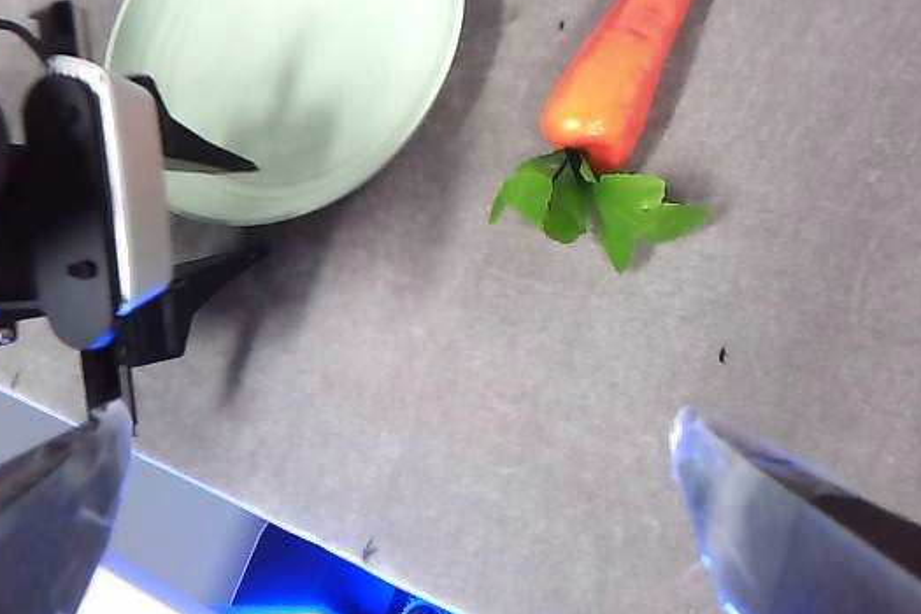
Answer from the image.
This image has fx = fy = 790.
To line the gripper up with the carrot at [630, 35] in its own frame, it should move 90mm right and 48mm up.
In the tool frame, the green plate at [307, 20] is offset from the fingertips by 52mm left, 48mm up and 322mm forward.
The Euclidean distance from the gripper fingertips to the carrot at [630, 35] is 241mm.
